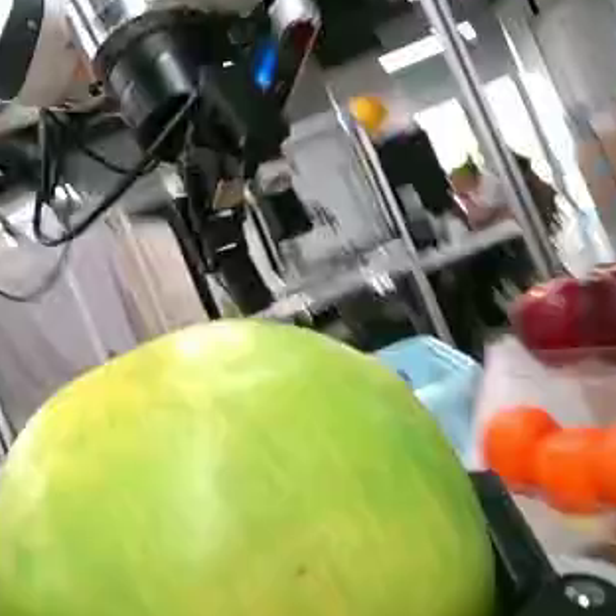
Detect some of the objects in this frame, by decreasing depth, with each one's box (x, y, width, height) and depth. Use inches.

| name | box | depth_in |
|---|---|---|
| red apple | [509, 276, 83, 89] | 26.2 |
| orange fruit | [482, 407, 77, 83] | 24.2 |
| orange fruit | [535, 428, 69, 85] | 22.1 |

